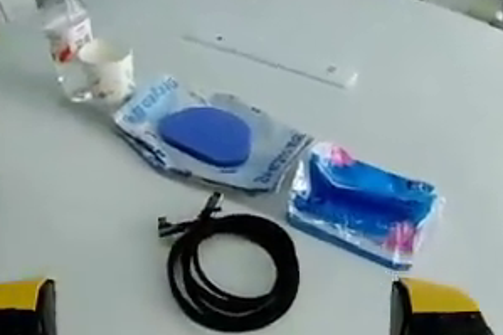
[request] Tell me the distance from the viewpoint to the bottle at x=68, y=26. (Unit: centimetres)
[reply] Close to 39.3 cm.
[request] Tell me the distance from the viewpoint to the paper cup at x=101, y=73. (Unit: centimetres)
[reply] Close to 38.7 cm.
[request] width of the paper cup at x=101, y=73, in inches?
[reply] About 2.3 in.
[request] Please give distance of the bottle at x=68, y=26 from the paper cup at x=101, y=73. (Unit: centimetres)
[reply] Close to 7.8 cm.
